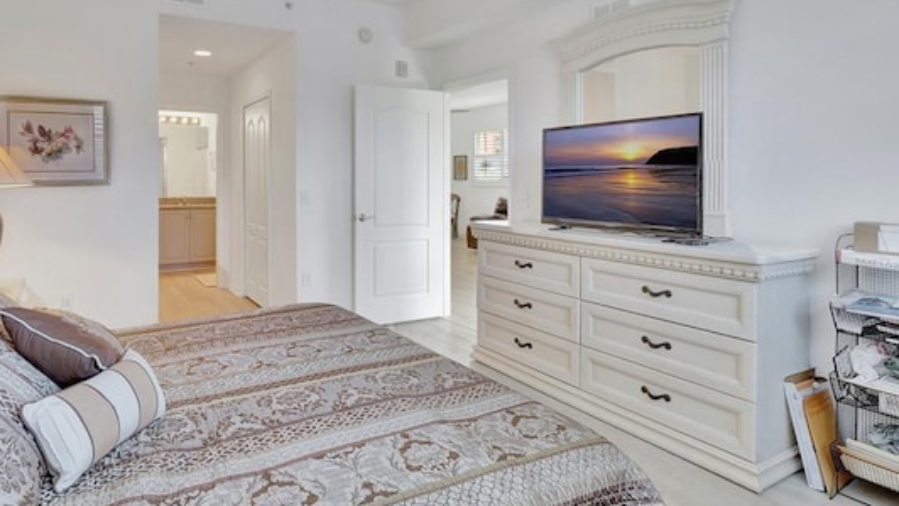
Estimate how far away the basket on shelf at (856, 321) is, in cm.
214.6
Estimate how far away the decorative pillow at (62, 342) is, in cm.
127.5
